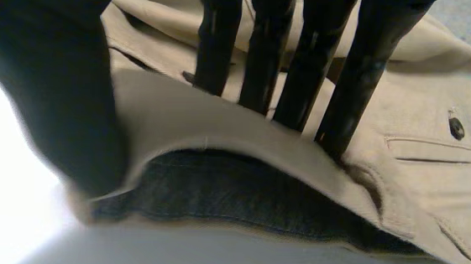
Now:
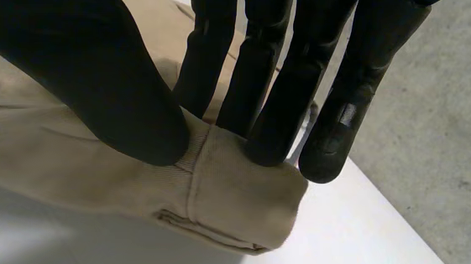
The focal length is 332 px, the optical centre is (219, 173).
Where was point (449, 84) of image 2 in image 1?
out of view
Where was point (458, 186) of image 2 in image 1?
out of view
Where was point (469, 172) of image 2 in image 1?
out of view
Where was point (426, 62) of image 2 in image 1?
out of view
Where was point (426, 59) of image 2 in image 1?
out of view
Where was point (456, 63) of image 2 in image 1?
out of view
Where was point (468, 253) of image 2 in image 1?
out of view
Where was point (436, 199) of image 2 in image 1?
out of view
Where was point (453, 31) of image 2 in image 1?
out of view
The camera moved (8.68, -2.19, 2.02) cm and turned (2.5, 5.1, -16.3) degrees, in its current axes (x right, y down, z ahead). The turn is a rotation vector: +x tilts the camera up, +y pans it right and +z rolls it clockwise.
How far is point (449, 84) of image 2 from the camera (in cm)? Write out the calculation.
Same point in image 1: out of view, so can't triangulate
Depth ~ 50.7 cm
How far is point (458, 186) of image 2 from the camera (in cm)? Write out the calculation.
Same point in image 1: out of view, so can't triangulate
Depth ~ 52.8 cm
